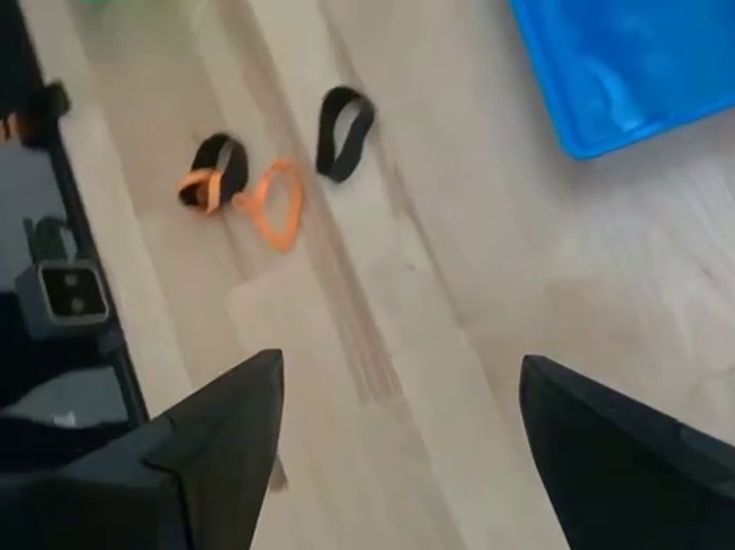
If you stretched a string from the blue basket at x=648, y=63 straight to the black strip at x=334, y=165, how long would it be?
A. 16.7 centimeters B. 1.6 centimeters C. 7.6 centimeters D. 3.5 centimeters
A.
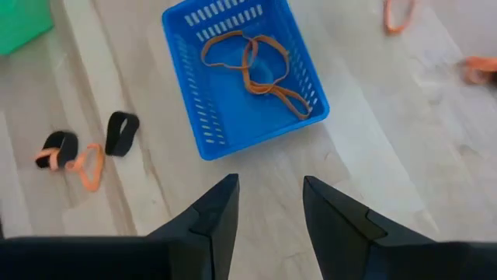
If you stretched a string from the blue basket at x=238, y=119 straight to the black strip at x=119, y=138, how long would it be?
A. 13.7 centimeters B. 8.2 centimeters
A.
